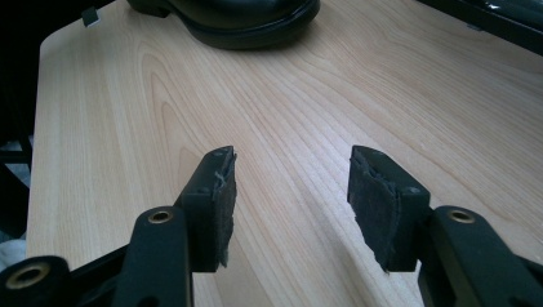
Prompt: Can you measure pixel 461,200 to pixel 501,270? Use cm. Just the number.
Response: 10.3

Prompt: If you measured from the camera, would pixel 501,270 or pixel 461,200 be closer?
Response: pixel 501,270

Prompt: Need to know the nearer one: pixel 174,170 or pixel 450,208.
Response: pixel 450,208

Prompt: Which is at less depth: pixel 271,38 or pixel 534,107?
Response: pixel 534,107

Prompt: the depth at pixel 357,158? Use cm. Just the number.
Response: 9.4

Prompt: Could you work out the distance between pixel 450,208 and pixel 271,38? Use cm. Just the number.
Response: 19.5

